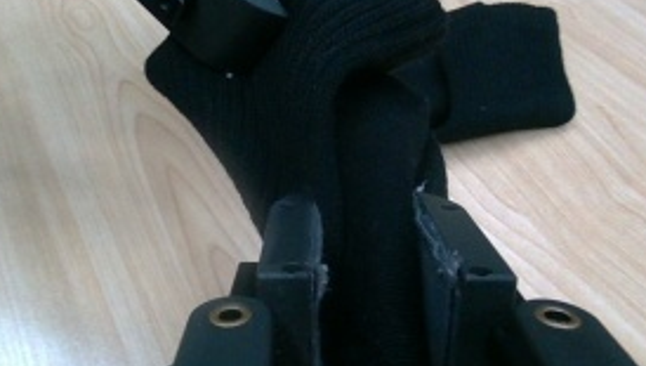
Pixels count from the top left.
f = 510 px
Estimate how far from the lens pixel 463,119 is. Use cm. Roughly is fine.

25 cm.

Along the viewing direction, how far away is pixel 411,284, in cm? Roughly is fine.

9 cm.

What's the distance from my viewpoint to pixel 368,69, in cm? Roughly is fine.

10 cm.

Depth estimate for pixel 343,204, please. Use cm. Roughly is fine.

9 cm.

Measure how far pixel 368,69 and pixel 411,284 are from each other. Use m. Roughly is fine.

0.04 m.

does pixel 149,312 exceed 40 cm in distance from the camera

No.

